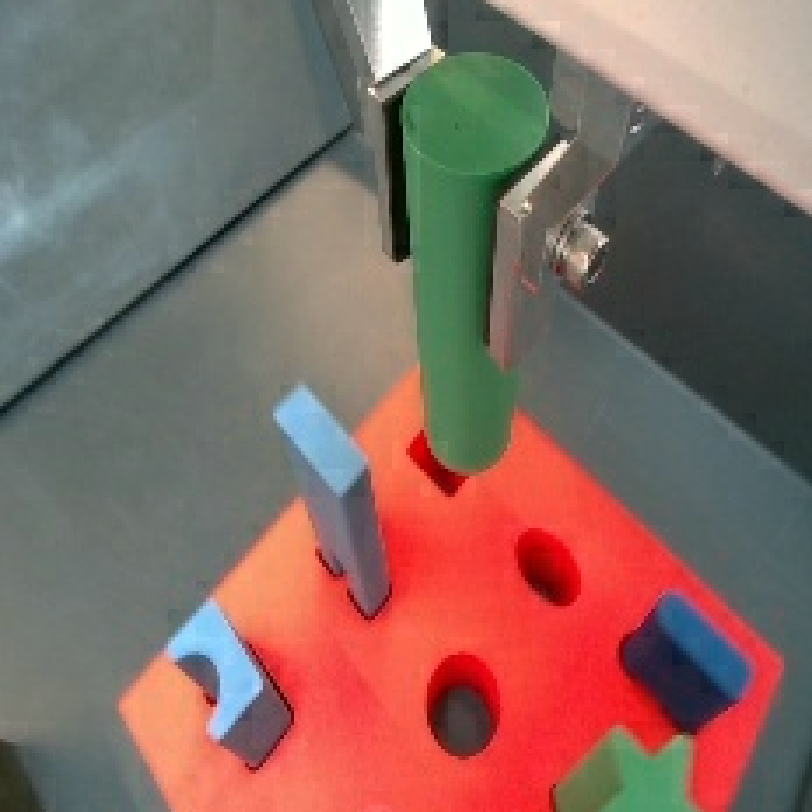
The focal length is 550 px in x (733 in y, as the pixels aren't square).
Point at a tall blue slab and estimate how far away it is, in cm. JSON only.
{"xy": [334, 495], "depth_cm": 19.9}
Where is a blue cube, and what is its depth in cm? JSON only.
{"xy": [694, 656], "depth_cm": 21.9}
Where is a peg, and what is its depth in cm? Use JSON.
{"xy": [456, 327], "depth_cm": 14.8}
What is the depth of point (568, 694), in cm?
26.0
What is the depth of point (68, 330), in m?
0.410
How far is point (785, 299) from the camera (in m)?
0.325
